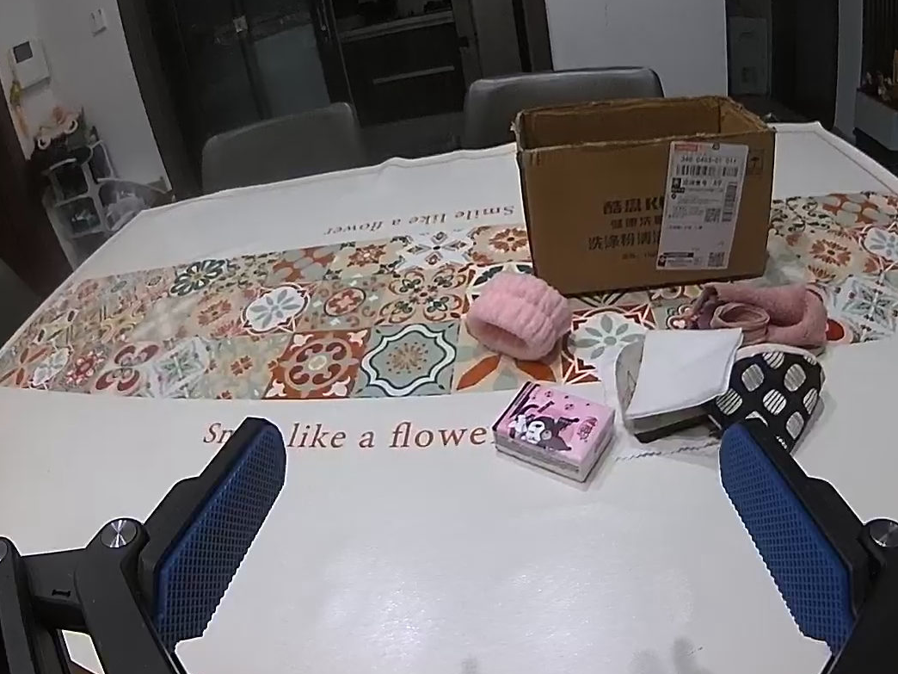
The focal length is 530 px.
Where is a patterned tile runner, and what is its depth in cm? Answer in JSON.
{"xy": [303, 333], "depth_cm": 52.5}
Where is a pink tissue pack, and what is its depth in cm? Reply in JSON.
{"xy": [552, 429], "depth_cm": 34.6}
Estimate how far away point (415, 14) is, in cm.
338.0
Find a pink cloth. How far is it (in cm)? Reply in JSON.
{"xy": [756, 318], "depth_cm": 40.6}
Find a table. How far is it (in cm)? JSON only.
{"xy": [421, 583], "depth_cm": 28.5}
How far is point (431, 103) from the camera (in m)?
3.539
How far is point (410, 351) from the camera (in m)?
0.479
